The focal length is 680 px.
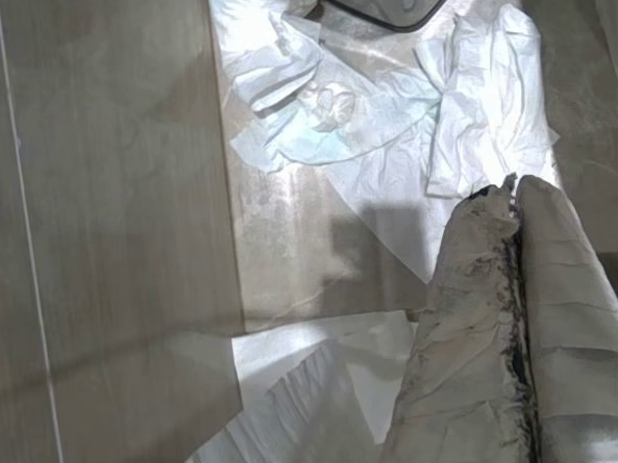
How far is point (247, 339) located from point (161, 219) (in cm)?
15.7

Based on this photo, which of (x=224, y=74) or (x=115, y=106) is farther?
(x=224, y=74)

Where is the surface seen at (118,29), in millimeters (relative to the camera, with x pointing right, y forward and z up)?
(-119, 473, 130)

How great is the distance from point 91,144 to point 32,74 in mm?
58

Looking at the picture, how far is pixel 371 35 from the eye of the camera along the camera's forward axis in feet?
1.92

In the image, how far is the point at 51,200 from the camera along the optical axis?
39.3 cm

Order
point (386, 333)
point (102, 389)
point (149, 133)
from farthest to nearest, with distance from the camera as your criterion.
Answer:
point (386, 333) > point (149, 133) > point (102, 389)

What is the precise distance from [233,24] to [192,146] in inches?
4.48

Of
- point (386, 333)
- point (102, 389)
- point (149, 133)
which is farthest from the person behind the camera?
point (386, 333)

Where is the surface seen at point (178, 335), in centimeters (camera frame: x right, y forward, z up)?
(-9.1, 51.7, -7.5)

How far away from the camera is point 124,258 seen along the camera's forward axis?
1.505ft

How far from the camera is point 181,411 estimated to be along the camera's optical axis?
0.51 meters

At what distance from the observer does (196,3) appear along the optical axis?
1.924 ft

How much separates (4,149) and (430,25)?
1.156 ft

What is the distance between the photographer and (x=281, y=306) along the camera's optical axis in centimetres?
62.5

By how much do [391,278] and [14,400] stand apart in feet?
1.09

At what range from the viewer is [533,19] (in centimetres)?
55.7

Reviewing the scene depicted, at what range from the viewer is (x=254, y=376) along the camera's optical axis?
0.61 m

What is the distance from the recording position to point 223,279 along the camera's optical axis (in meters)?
0.60

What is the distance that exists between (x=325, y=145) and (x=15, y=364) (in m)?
0.32

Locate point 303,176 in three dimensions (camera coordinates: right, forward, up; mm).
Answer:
(-2, 609, 48)

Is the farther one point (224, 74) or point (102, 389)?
point (224, 74)

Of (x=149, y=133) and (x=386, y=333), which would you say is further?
(x=386, y=333)
